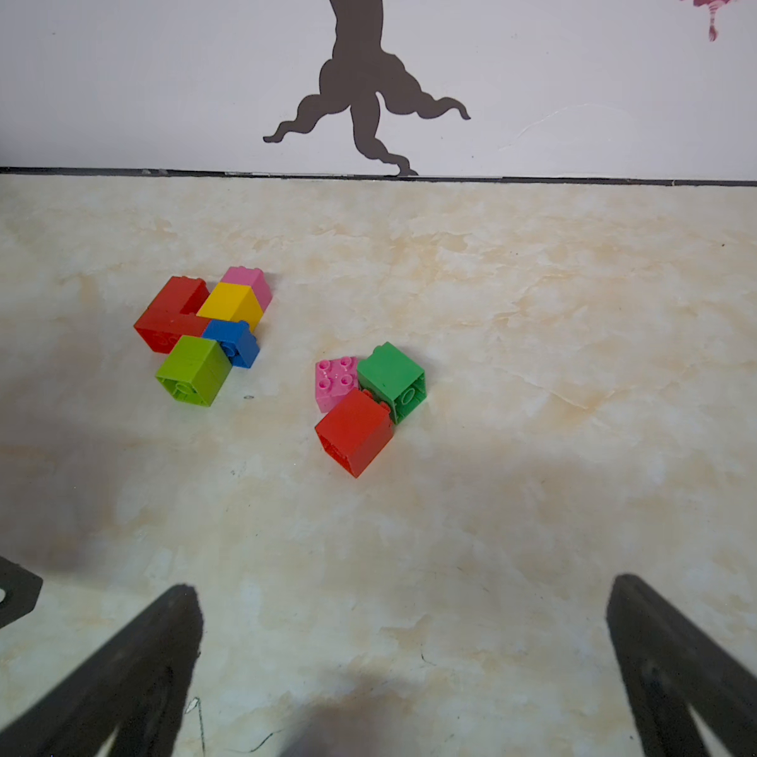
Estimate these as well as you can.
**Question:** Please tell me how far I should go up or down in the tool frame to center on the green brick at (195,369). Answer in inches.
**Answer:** down 2.2 inches

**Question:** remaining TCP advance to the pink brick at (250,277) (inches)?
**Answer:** about 11.8 inches

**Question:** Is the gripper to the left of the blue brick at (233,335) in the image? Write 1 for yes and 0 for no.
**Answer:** 0

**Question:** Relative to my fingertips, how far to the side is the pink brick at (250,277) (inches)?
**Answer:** left 5.4 inches

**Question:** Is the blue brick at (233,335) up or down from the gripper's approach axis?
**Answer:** down

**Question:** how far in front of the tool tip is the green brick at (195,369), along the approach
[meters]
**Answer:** about 0.216 meters

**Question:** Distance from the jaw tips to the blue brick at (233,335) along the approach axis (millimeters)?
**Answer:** about 242 millimeters

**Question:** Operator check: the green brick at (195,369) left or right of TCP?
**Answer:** left

